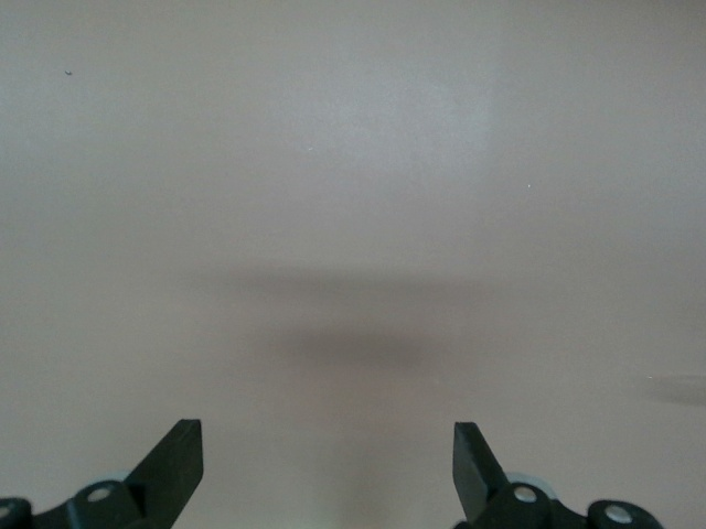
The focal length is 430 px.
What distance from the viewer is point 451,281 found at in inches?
21.39

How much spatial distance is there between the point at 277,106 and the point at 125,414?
0.47 meters

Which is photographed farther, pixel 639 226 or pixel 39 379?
pixel 39 379

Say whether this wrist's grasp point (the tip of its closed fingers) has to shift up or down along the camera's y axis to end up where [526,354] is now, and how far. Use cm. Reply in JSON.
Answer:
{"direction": "down", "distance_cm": 4.9}

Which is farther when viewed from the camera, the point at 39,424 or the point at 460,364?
the point at 39,424

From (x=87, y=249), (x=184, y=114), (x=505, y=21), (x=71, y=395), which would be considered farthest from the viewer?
(x=71, y=395)

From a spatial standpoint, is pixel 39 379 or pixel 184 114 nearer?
pixel 184 114

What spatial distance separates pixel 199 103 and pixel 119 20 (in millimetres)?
130

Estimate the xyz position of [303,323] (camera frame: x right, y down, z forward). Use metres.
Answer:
(-0.069, 0.071, 0.560)

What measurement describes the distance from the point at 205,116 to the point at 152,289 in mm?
233

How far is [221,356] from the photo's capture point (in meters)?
0.57

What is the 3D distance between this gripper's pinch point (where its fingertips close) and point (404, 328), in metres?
0.40

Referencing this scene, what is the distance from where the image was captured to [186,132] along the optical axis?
0.52 meters

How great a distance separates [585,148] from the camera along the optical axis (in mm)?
508

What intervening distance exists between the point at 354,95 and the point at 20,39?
16.01 inches

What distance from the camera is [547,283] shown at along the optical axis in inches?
21.24

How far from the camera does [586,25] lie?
1.589 ft

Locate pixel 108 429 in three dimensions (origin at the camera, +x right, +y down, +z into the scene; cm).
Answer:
(-34.9, 22.6, 59.7)

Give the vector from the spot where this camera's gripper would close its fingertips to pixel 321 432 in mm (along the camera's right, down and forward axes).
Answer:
(-38, 162, 422)

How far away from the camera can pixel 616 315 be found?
0.54 metres

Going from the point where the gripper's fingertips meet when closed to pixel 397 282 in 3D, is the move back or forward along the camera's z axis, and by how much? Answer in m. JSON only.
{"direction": "forward", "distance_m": 0.382}

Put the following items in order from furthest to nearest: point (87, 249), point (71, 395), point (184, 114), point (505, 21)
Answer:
point (71, 395)
point (87, 249)
point (184, 114)
point (505, 21)

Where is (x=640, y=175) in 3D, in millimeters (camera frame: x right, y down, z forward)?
(343, -113, 512)

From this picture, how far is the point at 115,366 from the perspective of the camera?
580 mm

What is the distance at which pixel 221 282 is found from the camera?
55.4 cm

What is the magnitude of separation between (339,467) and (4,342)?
49.0 centimetres

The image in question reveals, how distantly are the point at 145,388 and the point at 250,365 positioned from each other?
6.05 inches
